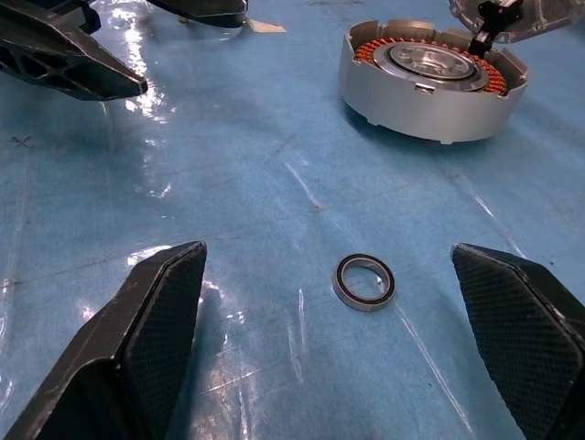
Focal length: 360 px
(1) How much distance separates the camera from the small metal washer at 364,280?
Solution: 12.4 centimetres
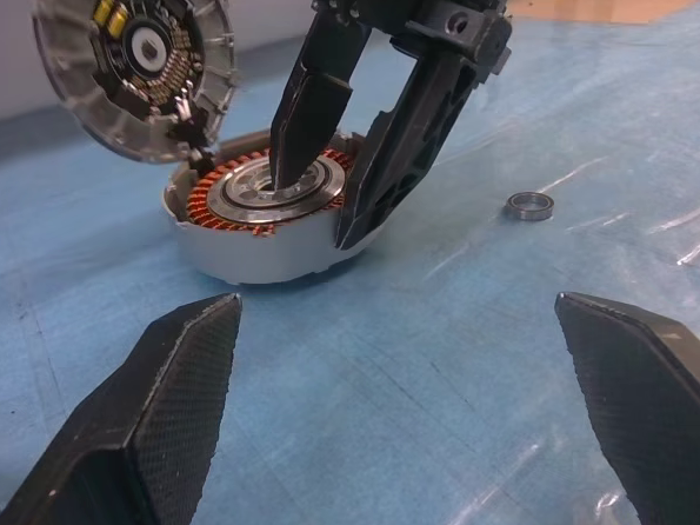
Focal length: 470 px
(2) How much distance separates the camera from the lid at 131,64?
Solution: 19.6 centimetres
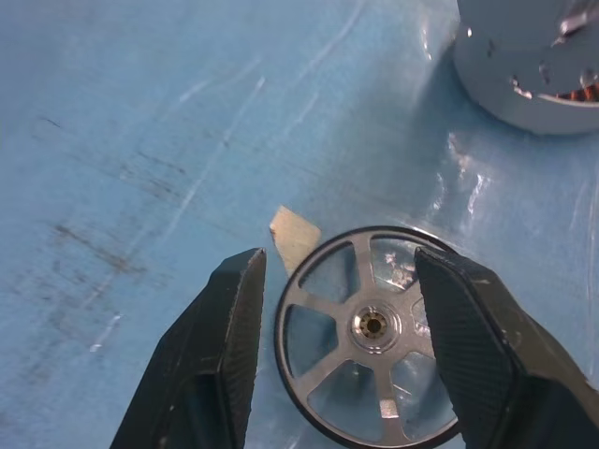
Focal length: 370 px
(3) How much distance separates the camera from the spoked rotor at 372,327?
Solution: 15.9 centimetres
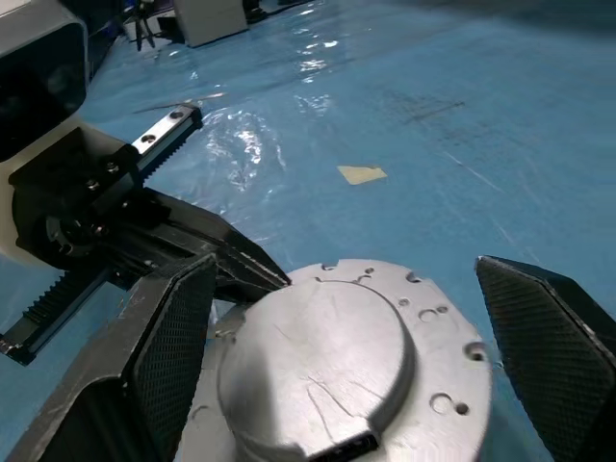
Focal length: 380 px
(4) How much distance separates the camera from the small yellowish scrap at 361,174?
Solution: 26.0 centimetres
